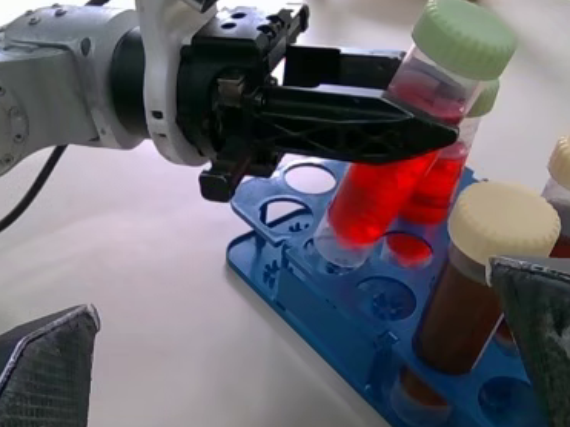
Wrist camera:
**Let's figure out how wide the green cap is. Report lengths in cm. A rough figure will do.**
3 centimeters wide.

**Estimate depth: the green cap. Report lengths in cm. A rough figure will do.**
The camera is 20 centimeters from the green cap.

